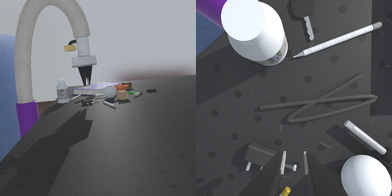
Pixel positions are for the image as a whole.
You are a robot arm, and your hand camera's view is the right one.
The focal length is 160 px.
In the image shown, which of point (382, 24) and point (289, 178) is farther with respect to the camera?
point (289, 178)

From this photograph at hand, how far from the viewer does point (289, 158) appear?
0.224m

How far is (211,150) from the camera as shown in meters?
0.225

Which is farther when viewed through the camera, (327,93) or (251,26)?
(327,93)

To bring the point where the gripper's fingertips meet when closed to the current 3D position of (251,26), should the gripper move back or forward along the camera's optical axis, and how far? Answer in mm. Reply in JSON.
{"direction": "back", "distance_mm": 45}

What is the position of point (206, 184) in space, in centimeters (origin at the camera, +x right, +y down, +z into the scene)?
(-12.8, 12.6, 23.1)

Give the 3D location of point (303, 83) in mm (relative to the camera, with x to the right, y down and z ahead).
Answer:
(12, -19, 210)

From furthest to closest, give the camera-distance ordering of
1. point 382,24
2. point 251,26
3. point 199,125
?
point 199,125
point 382,24
point 251,26

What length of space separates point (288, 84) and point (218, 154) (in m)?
0.142

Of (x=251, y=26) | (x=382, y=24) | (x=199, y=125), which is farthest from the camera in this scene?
(x=199, y=125)

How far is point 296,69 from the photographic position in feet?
0.682

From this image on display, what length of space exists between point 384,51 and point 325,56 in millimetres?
76

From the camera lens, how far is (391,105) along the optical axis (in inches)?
8.33

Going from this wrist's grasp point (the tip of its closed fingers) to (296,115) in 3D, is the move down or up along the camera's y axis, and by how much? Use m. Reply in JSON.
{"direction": "up", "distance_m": 0.031}

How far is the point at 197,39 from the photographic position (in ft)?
2.107

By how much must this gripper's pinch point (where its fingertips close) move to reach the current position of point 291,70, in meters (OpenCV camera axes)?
(-0.004, -0.090, 0.056)

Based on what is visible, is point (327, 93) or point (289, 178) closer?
point (327, 93)

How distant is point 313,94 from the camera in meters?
0.212

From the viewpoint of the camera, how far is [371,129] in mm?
216

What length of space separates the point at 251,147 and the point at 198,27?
0.582 m

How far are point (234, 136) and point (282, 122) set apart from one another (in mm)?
71

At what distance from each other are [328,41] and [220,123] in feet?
0.596

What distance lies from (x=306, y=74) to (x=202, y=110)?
0.150 meters

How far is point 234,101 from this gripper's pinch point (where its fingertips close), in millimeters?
114

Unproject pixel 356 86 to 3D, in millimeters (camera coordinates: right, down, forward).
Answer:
(83, -16, 209)

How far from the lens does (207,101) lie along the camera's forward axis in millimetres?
216

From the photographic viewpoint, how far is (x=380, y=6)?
0.196 metres
